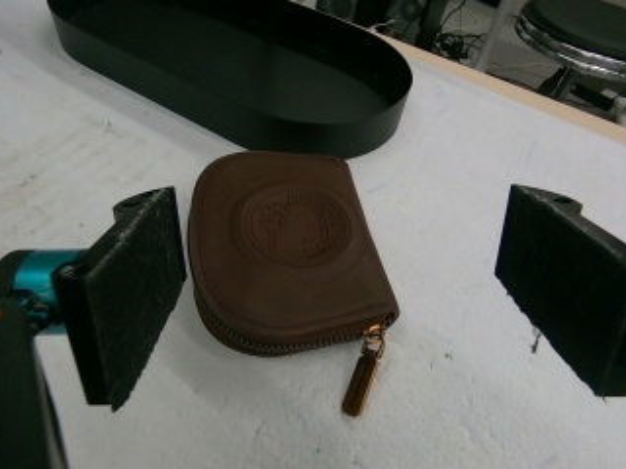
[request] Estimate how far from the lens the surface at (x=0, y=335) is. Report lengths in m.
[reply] Around 0.060 metres.
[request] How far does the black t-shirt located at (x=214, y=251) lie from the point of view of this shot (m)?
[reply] This image doesn't seem to have a black t-shirt in it.
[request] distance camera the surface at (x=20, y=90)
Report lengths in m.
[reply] The depth is 0.280 metres.
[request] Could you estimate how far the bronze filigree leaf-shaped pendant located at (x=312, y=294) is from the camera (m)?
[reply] I don't see the bronze filigree leaf-shaped pendant anywhere in the frame.
